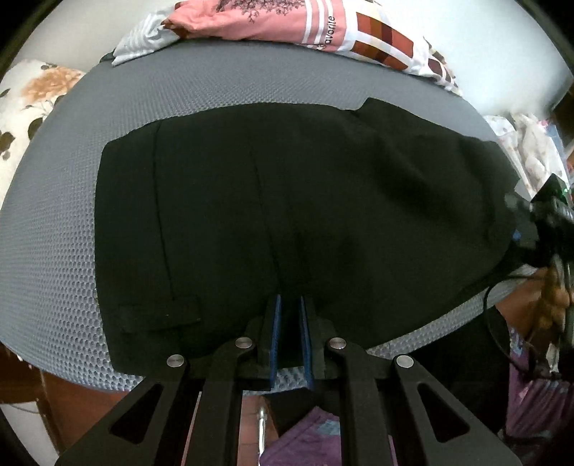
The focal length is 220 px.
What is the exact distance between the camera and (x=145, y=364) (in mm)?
94

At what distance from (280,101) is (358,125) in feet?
0.316

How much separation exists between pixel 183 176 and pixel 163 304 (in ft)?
0.261

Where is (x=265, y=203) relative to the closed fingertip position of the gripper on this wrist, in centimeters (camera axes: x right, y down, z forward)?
(-1.3, -5.9, 0.1)

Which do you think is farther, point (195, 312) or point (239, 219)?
point (239, 219)

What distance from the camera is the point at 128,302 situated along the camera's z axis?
0.342ft

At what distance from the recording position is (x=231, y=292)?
4.42 inches

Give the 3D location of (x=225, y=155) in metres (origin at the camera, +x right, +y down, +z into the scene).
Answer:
(-0.041, -0.058, 0.134)

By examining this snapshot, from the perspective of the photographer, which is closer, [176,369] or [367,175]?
[176,369]

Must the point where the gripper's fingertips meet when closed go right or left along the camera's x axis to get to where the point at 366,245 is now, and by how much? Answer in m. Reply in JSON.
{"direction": "right", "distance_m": 0.052}

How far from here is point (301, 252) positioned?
0.127 meters

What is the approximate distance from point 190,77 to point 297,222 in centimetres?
26.0

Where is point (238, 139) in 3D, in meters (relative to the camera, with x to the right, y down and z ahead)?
(-0.034, -0.072, 0.138)

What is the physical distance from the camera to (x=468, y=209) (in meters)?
0.166

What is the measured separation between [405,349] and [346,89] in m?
0.322

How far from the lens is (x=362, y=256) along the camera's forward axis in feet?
0.439

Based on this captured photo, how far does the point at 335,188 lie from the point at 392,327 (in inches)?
4.01

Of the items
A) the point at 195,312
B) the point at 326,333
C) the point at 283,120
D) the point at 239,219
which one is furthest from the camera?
the point at 283,120

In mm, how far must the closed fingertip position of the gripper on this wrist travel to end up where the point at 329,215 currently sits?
59

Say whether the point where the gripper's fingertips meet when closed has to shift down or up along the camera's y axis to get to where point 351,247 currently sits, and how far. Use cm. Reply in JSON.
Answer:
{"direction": "up", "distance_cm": 3.2}

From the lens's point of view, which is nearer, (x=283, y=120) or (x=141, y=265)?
(x=141, y=265)

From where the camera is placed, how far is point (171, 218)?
0.120 meters

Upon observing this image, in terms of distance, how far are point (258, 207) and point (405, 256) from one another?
0.349 feet

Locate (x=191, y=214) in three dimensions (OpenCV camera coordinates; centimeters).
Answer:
(-5.7, -1.7, 12.3)

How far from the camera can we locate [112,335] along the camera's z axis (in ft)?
0.314

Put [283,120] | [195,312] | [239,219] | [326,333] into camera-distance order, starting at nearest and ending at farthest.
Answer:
1. [326,333]
2. [195,312]
3. [239,219]
4. [283,120]

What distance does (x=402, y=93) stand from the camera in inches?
11.82
